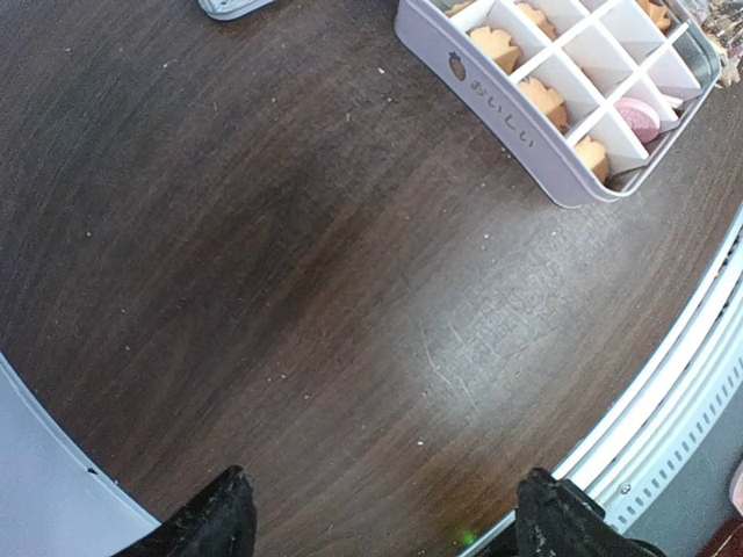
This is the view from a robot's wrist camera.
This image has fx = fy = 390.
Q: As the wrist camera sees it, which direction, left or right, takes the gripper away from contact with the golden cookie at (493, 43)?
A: Left.
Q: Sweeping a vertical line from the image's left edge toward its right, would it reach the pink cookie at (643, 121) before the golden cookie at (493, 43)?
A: No.
